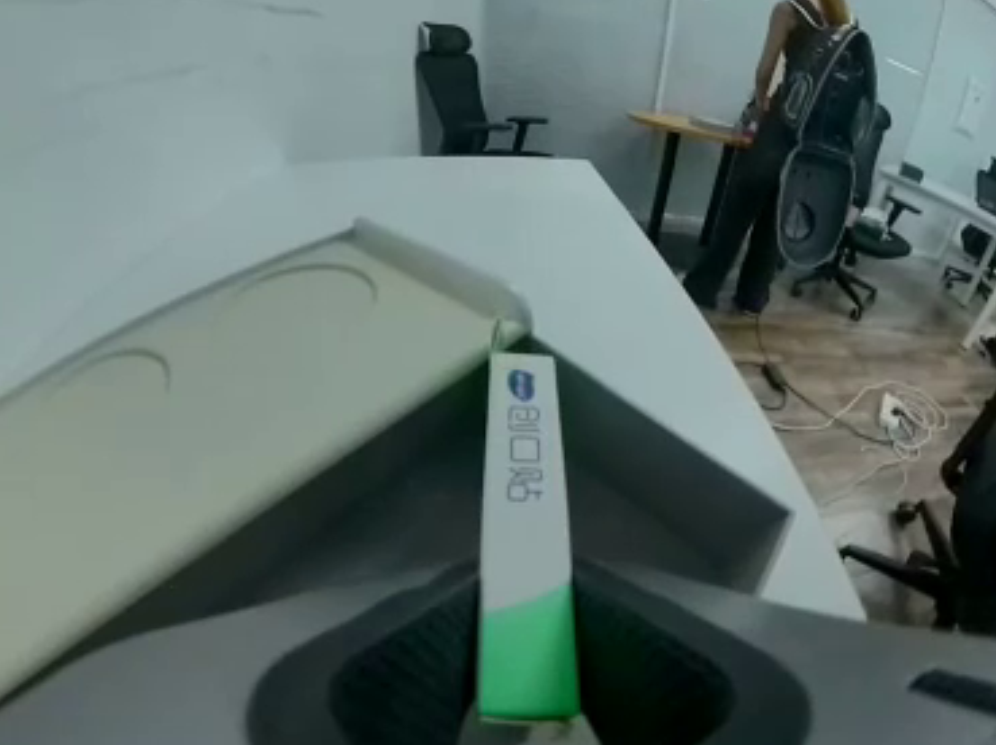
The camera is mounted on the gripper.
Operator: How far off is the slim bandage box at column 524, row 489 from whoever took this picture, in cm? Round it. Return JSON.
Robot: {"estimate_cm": 11}
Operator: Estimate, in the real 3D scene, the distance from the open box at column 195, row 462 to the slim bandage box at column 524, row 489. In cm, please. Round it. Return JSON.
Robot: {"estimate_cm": 10}
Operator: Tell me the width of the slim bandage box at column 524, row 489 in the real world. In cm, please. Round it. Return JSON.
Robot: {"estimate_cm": 2}
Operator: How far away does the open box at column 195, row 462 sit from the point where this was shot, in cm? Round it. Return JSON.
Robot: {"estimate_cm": 10}
